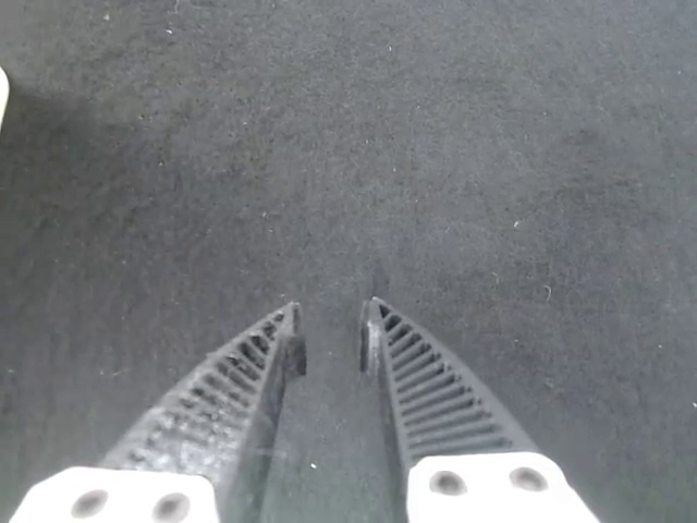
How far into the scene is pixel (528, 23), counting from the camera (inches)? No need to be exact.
8

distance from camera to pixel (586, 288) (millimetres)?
171

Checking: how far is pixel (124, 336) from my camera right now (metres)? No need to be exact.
0.17

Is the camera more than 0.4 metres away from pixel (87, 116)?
No

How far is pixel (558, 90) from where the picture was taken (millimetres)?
195

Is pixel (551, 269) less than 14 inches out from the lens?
Yes

